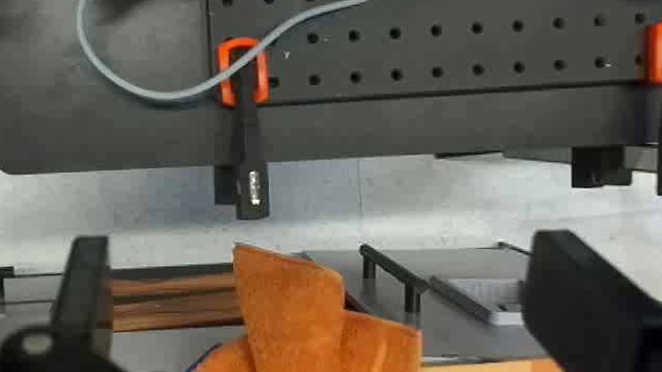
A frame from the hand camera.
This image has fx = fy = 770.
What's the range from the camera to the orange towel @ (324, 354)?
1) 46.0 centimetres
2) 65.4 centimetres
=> 2
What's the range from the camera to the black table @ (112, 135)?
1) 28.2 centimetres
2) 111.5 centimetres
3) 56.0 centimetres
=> 3
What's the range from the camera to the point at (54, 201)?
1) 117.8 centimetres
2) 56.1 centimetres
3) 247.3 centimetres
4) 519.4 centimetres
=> 1
